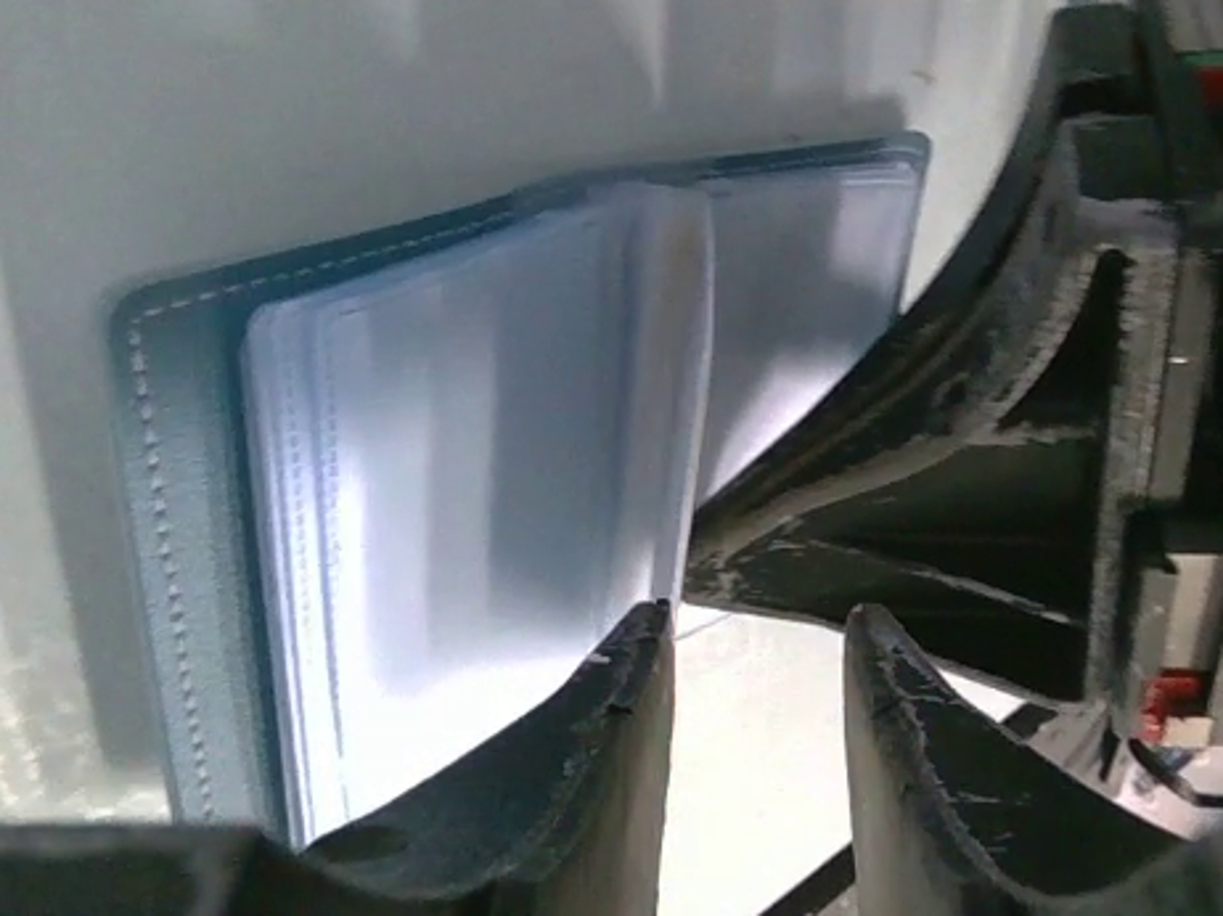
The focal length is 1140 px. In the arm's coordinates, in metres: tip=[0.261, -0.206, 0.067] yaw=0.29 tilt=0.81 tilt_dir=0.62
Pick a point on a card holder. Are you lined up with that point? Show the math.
Card holder: pixel (438, 409)
Spot straight below the gripper: (514, 451)
Offset right in the picture ≈ -0.011 m
Offset up in the picture ≈ 0.013 m
Picture right, in the arm's axes = (cos(yaw), sin(yaw)) = (cos(0.29), sin(0.29)) = (0.958, 0.286)
Picture up, in the arm's axes = (-sin(yaw), cos(yaw)) = (-0.286, 0.958)
Move = offset right × picture right + offset up × picture up = -0.011 × (0.958, 0.286) + 0.013 × (-0.286, 0.958) = (-0.014, 0.009) m
Target = tip + move = (0.261, -0.206) + (-0.014, 0.009) = (0.247, -0.197) m
Length of the move = √((-0.014)² + 0.009²) = 0.017 m
Lined up (within 0.02 m)? 0.017 < 0.02, so yes
